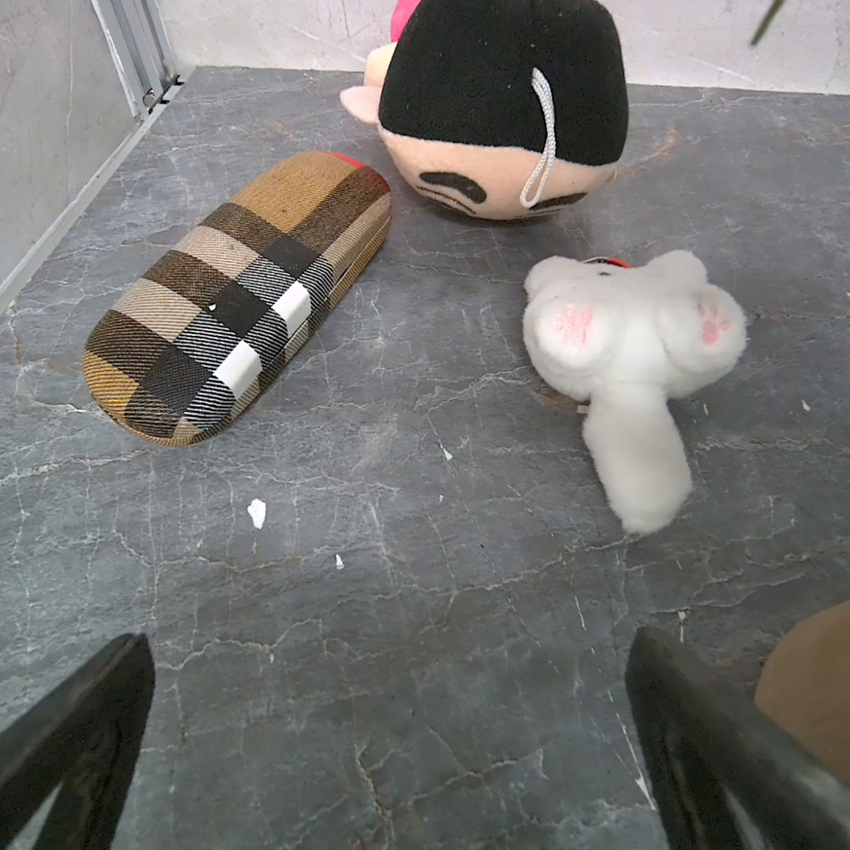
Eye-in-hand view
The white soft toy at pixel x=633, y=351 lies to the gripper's right.
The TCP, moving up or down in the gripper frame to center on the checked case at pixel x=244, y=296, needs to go 3.3 cm up.
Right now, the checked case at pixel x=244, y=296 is 13.7 cm from the gripper tips.
